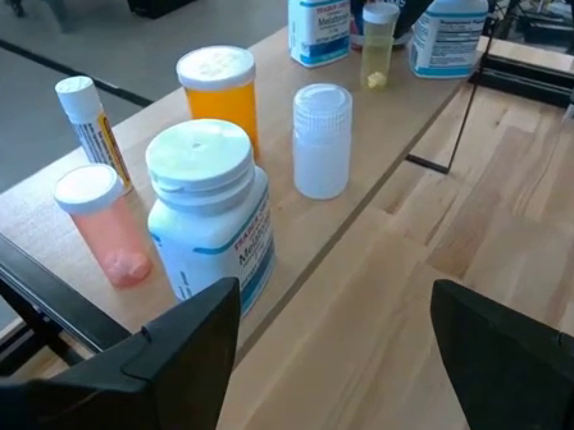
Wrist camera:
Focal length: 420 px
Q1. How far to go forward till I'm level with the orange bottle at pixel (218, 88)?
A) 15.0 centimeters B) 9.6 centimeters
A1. A) 15.0 centimeters

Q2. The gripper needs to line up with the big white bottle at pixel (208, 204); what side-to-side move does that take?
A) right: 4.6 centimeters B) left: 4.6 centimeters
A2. B) left: 4.6 centimeters

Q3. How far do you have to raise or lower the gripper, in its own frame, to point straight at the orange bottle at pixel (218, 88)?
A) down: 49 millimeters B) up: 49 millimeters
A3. B) up: 49 millimeters

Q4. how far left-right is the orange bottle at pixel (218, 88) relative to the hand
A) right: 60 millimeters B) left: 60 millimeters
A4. B) left: 60 millimeters

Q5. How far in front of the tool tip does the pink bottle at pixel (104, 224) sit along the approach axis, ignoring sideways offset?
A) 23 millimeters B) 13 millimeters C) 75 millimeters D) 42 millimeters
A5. C) 75 millimeters

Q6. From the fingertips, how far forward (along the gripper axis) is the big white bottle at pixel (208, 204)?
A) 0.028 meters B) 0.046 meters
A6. B) 0.046 meters

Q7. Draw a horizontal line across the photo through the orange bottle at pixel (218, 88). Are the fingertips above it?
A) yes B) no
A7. B) no

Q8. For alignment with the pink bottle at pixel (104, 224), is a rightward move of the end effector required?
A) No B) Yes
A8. A) No

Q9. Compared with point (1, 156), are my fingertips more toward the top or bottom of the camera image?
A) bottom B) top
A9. A) bottom

